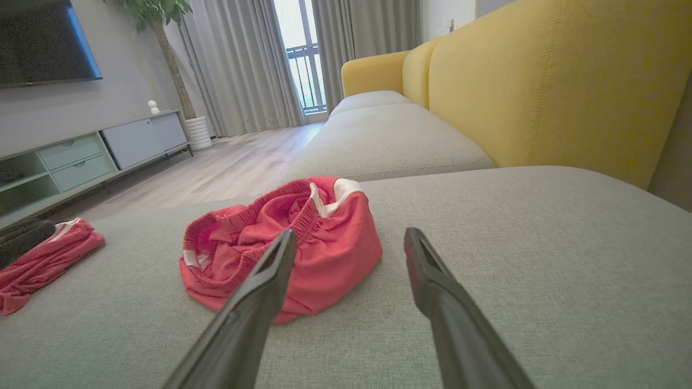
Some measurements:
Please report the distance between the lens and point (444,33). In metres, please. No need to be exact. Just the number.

2.1

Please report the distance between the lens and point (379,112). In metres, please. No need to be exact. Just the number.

1.2

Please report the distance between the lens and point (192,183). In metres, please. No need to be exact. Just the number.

2.0

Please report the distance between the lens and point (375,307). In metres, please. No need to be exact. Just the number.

0.2

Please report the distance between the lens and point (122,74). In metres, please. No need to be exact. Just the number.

2.5

